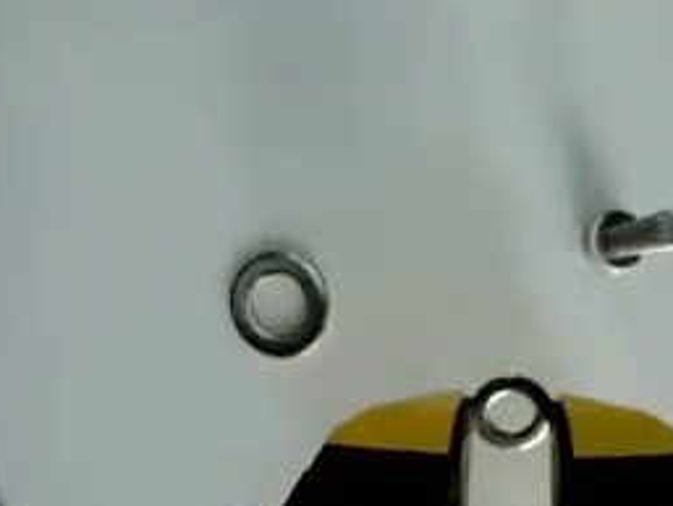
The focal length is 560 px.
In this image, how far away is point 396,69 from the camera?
186mm

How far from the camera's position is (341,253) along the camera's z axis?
0.187 m

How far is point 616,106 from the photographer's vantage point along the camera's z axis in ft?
0.552

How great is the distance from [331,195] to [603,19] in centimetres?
11.7

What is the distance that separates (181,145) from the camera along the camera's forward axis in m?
0.202

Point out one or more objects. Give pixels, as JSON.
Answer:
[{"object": "small washer", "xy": [514, 418]}]

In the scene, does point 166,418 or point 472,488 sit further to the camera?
point 166,418

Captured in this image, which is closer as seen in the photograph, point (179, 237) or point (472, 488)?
point (472, 488)

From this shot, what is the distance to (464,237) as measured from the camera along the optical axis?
0.585 ft

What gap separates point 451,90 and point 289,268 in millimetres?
83

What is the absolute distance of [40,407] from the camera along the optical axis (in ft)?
0.700

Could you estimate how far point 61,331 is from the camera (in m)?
0.211

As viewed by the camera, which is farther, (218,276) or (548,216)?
(218,276)

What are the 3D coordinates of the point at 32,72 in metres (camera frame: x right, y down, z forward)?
(-0.147, -0.073, 0.222)

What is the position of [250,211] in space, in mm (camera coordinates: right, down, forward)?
(-31, -14, 195)

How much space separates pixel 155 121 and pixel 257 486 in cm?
13.8

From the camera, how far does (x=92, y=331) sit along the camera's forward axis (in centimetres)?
20.7

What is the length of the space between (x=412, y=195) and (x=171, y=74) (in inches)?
4.18
